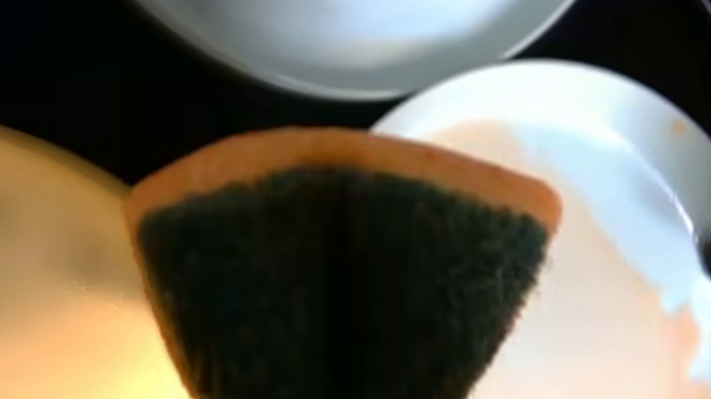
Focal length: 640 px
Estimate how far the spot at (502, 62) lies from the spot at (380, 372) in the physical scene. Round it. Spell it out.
fourteen centimetres
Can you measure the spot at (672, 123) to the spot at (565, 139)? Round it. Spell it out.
four centimetres
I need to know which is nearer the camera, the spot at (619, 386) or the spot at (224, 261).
the spot at (224, 261)
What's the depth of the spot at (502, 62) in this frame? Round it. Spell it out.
twenty centimetres
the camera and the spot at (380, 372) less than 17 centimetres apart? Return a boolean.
true
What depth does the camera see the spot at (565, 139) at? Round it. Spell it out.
twenty-two centimetres
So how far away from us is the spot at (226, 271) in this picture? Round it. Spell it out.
eight centimetres
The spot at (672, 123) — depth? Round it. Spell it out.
twenty-three centimetres
